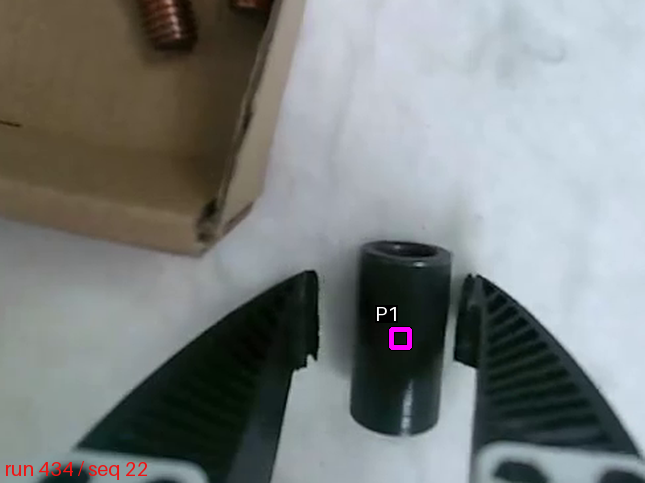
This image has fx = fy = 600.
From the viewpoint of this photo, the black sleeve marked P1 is 11 cm away.
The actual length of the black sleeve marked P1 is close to 4 cm.
